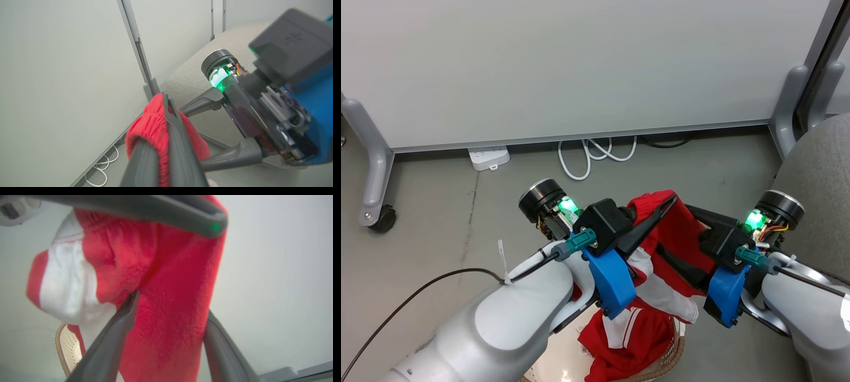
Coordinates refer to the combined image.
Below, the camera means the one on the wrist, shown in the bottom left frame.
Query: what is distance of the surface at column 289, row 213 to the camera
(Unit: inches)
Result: 13.3
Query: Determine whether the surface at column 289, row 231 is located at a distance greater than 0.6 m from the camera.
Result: No.
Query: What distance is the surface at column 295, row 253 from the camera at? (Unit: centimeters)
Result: 33.8
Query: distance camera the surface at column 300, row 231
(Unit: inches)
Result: 13.3
